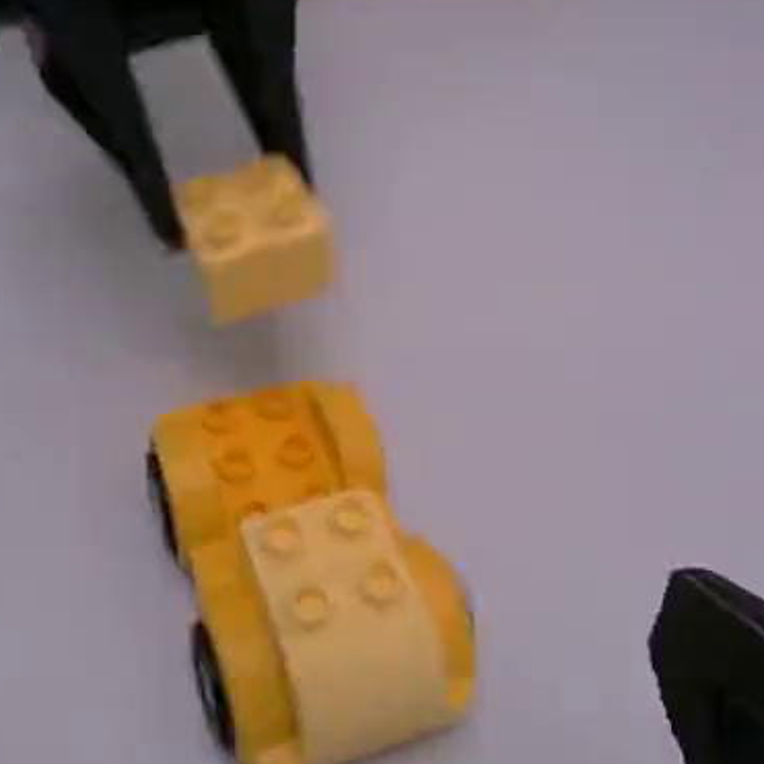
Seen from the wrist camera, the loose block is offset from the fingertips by 0.003 m left.
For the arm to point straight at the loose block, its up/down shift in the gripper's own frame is 0.007 m up.
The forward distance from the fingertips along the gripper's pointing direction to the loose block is 0.107 m.
